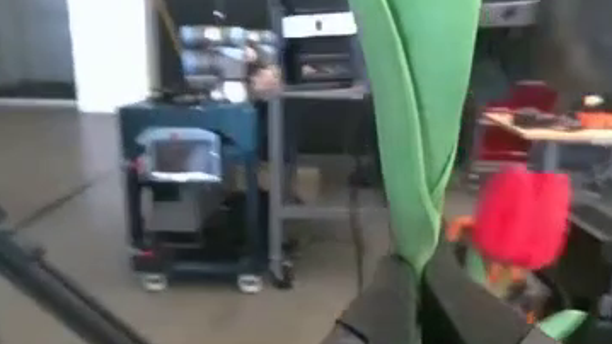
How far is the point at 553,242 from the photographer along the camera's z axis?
234 millimetres

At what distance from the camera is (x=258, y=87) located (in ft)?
7.917

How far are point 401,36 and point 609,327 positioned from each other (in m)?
2.166

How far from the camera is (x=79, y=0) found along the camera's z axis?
14.647 feet

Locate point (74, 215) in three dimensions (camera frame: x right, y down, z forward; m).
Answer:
(-1.425, 0.274, 3.582)

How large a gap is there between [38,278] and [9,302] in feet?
7.904

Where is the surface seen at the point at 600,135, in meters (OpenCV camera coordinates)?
(1.448, -0.180, 2.549)

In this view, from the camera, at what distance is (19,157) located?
450.6 centimetres

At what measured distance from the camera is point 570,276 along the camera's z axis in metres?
2.034

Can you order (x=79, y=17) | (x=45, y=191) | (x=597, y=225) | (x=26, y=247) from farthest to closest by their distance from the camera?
(x=79, y=17), (x=45, y=191), (x=597, y=225), (x=26, y=247)

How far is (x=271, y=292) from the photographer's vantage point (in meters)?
2.552

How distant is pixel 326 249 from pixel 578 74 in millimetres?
2872

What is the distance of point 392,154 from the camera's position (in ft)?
0.328

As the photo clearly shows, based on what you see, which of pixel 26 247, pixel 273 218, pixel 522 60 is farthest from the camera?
pixel 273 218

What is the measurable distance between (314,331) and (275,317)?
200 mm

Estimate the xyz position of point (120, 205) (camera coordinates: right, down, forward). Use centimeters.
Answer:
(-119.6, 22.0, 373.5)

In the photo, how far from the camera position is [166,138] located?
2.368 meters

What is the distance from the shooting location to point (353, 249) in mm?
3033

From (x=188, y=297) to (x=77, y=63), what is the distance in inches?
110.91

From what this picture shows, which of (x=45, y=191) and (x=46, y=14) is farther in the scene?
(x=46, y=14)

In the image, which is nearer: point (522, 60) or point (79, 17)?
point (522, 60)

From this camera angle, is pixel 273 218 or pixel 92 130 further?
pixel 92 130

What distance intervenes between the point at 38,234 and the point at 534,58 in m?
3.476
